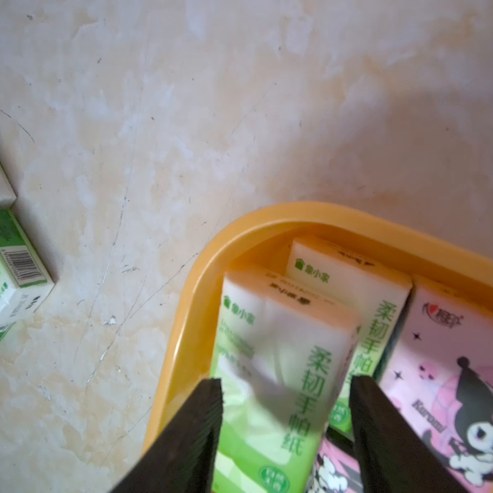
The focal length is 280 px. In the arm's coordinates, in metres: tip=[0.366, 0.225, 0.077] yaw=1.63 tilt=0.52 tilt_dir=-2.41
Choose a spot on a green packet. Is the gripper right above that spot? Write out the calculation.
Green packet: pixel (270, 363)
Spot straight below the gripper: (282, 397)
Gap right in the image ≈ -0.005 m
Gap up in the image ≈ 0.010 m
Image right, in the arm's axes = (cos(yaw), sin(yaw)) = (cos(1.63), sin(1.63)) = (-0.059, 0.998)
Image up, in the arm's axes = (-sin(yaw), cos(yaw)) = (-0.998, -0.059)
Move = gap right × image right + gap up × image up = -0.005 × (-0.059, 0.998) + 0.010 × (-0.998, -0.059) = (-0.010, -0.006) m
Goal = tip + move = (0.366, 0.225) + (-0.010, -0.006) = (0.356, 0.219) m
Length of the move = √((-0.010)² + (-0.006)²) = 0.012 m
Lined up (within 0.02 m)? 0.012 < 0.02, so yes
